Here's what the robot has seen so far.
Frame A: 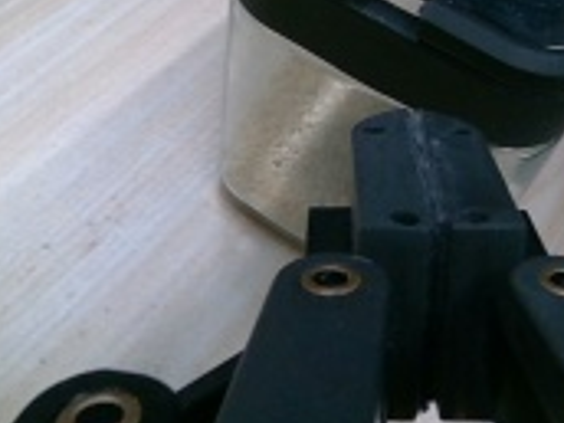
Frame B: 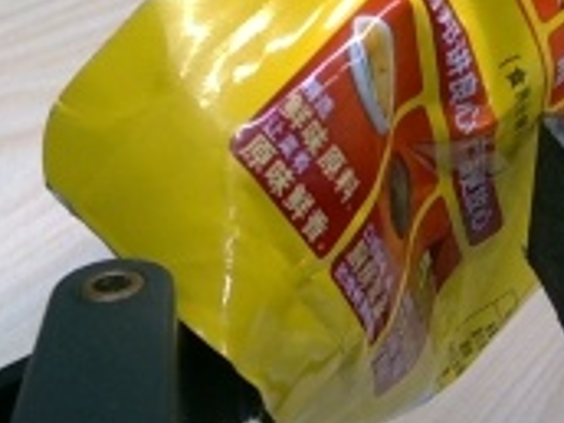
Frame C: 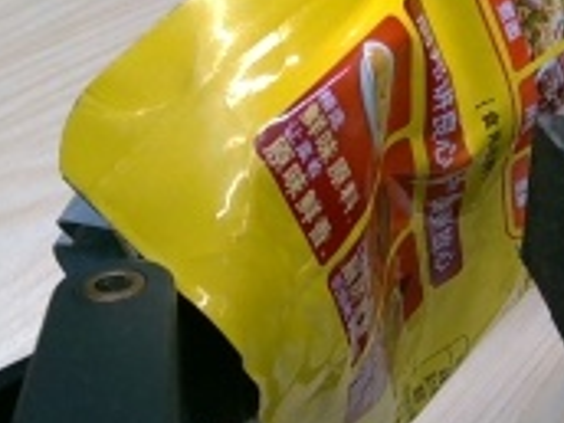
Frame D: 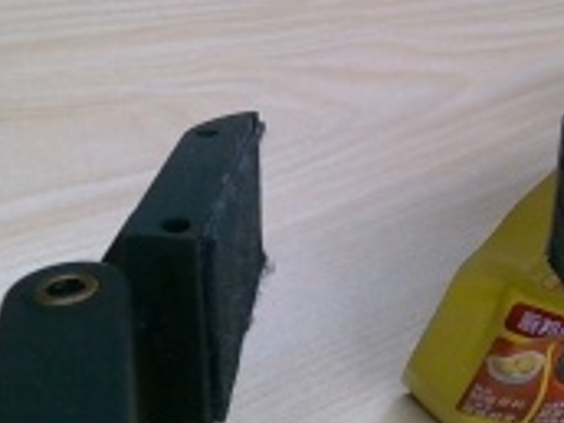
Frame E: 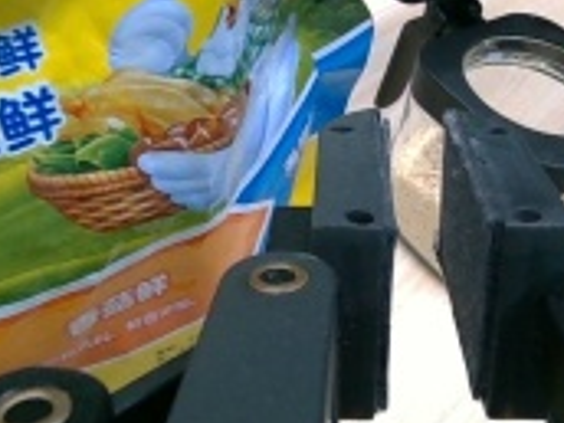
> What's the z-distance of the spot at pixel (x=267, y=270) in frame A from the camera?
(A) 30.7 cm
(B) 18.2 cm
(B)
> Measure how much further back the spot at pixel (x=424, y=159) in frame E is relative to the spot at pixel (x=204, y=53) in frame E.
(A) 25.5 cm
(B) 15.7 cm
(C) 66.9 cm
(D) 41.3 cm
(B)
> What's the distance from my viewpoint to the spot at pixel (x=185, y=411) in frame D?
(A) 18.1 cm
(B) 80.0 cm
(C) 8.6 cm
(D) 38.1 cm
(C)
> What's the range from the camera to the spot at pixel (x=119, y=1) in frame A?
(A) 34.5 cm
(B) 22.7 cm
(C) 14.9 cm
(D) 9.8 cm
(B)
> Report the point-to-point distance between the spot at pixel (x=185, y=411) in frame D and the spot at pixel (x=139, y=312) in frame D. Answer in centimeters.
1.4 cm
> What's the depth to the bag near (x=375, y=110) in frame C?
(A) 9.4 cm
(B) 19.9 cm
(A)
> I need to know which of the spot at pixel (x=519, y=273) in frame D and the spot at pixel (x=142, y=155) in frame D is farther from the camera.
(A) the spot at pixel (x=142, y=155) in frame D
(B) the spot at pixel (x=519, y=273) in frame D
(A)
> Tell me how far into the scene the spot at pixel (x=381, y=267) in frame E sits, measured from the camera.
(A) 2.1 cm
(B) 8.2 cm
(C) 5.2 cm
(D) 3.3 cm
(B)
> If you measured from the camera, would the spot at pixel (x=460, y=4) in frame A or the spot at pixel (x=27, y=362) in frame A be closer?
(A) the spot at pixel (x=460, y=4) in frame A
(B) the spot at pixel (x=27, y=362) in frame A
(A)
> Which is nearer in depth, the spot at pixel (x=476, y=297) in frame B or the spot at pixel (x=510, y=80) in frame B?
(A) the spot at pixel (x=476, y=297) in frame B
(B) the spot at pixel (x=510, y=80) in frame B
(B)
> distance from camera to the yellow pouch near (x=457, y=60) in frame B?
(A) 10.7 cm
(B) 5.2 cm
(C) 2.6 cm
(A)
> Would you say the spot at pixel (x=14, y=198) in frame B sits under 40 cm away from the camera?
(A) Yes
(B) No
(A)
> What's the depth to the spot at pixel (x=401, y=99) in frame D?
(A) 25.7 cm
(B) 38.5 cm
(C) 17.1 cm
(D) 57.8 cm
(A)
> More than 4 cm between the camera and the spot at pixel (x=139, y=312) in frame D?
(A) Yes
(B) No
(A)
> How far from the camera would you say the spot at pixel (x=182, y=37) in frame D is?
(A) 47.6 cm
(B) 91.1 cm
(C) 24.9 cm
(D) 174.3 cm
(C)
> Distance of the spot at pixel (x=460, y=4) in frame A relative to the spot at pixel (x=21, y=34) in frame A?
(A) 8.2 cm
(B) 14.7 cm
(B)
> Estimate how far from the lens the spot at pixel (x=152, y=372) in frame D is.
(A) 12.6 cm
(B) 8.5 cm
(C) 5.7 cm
(B)
